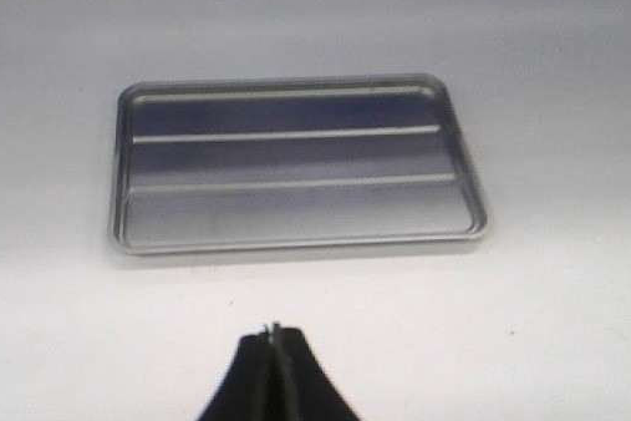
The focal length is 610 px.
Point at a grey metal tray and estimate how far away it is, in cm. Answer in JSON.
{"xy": [244, 165], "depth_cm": 40.9}
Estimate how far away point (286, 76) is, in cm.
46.3
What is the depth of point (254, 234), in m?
0.377
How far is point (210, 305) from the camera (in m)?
0.350
